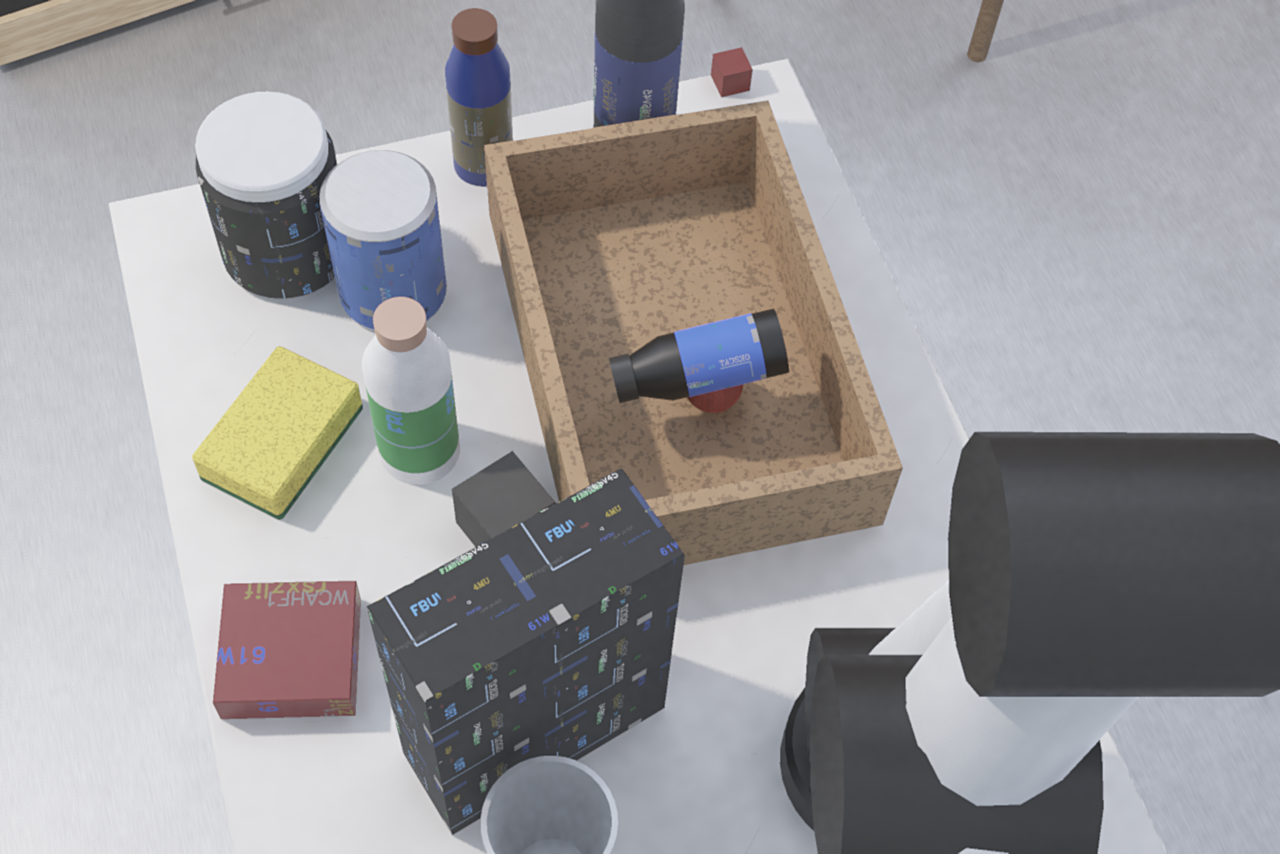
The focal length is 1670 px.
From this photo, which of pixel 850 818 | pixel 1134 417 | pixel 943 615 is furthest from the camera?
pixel 1134 417

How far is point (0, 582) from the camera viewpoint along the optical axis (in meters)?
1.882

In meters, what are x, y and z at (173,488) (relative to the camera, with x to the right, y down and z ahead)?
(-0.299, 0.039, 1.068)

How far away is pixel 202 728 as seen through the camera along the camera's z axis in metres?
1.802

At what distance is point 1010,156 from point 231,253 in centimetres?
140.7

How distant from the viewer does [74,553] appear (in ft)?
6.246

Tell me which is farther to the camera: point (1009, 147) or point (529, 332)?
point (1009, 147)

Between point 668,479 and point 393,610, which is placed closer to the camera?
point 393,610

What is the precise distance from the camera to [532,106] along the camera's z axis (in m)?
2.273

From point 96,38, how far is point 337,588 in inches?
61.31

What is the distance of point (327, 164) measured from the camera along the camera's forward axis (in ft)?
3.533

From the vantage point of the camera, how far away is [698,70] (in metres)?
2.318

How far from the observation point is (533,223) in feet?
3.883

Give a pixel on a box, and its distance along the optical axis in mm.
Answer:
(288, 650), 984 mm

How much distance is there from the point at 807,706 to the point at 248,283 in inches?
18.96

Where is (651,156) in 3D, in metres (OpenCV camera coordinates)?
(0.008, -0.188, 1.159)

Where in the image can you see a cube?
[498,499]

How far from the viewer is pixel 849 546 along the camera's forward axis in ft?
3.490

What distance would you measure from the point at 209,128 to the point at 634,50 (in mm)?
281
